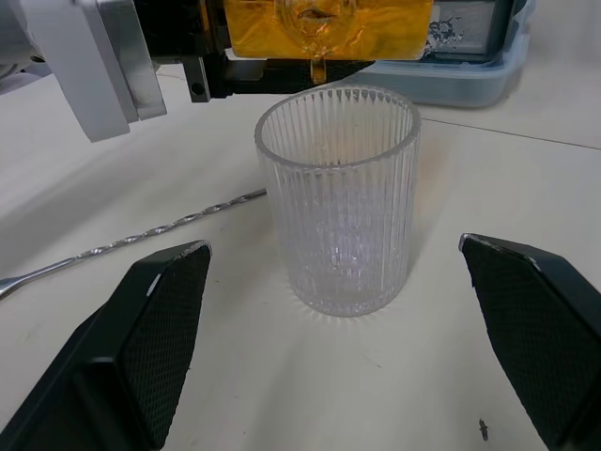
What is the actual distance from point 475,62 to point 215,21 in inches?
9.90

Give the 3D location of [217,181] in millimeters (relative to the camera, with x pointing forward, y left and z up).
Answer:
(289, 66, 31)

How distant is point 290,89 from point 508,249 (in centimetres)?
14.3

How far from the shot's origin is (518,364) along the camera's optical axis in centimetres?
7.8

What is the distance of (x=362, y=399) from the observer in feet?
0.517

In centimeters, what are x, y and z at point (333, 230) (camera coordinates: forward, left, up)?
(15.5, -1.3, -0.4)

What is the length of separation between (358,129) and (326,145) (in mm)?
18

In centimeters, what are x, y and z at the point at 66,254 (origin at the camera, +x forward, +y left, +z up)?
(24.9, 16.0, -2.3)

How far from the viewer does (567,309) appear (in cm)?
6.3

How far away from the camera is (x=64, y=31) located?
11.5cm

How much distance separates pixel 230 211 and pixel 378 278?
12.6 cm

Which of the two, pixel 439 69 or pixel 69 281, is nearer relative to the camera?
pixel 69 281

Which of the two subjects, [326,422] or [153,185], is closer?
[326,422]

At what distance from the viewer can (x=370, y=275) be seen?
17.2 centimetres

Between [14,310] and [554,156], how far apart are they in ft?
1.203

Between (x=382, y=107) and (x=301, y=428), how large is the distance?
0.145 m

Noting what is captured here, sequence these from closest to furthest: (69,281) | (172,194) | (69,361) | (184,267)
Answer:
(69,361) → (184,267) → (69,281) → (172,194)

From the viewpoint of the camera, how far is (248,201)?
0.266 meters

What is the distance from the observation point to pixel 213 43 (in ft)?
0.513

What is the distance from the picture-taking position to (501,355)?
0.278 ft

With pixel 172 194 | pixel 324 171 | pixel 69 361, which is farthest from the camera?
pixel 172 194

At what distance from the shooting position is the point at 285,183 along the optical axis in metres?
0.149

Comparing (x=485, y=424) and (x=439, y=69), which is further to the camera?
(x=439, y=69)
